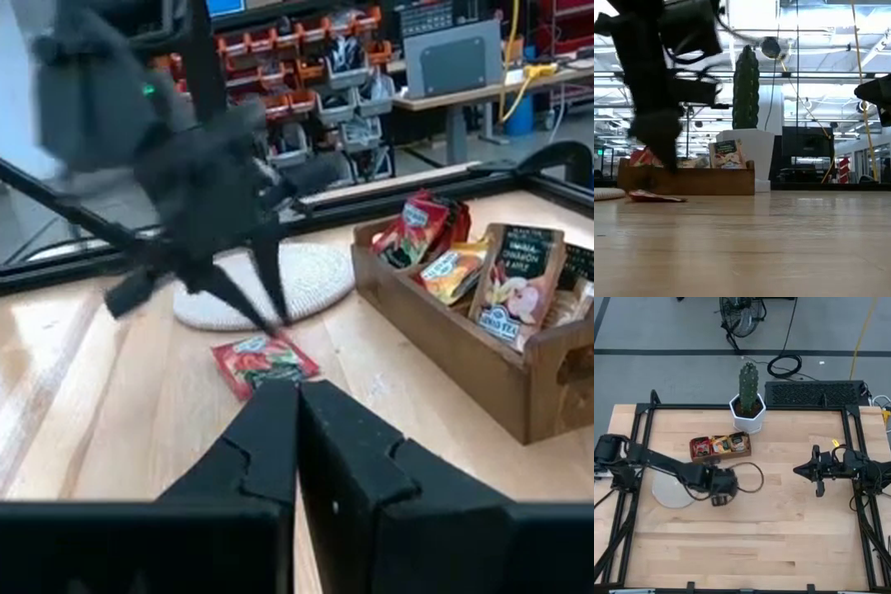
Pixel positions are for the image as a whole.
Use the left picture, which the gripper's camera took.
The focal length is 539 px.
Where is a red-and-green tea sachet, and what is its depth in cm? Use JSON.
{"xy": [264, 362], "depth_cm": 42.1}
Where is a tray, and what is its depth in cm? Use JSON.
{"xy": [500, 371], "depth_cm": 30.4}
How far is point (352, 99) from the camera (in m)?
2.010
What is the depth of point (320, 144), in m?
2.140
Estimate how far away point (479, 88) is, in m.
1.982
